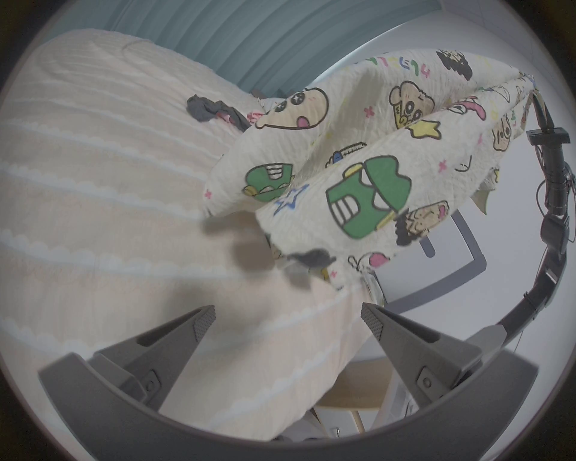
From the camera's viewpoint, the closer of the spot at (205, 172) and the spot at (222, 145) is the spot at (205, 172).
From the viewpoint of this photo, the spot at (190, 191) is 196 millimetres away.
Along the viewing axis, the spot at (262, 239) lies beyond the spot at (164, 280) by 134 millimetres.
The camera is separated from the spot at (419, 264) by 474 millimetres.
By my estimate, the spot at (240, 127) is 425 millimetres from the camera.
